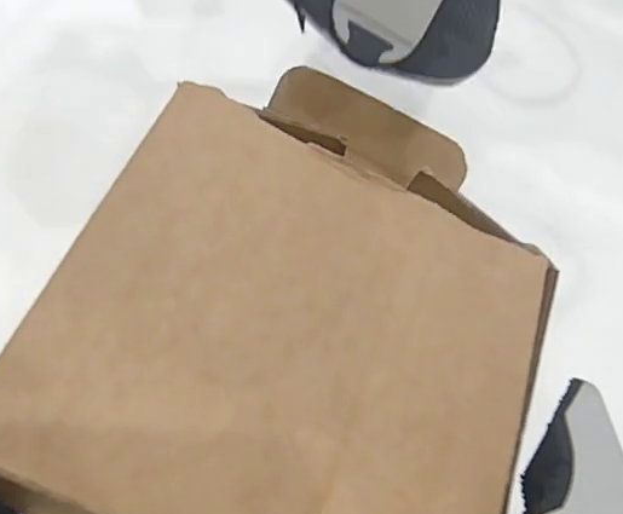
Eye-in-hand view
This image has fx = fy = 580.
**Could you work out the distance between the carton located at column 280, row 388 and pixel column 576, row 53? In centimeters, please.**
A string stretched from the carton located at column 280, row 388 to pixel column 576, row 53 would measure 29.2 cm.

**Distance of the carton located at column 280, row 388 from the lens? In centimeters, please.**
Looking through the camera, the carton located at column 280, row 388 is about 8.6 cm away.

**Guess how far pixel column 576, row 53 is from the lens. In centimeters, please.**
In camera coordinates, pixel column 576, row 53 has a depth of 31.5 cm.

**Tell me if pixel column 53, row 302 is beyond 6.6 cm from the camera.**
yes

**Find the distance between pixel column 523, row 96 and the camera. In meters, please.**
Pixel column 523, row 96 lies at roughly 0.283 m from the camera.

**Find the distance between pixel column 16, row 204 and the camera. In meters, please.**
The z-distance from the camera to pixel column 16, row 204 is 0.181 m.

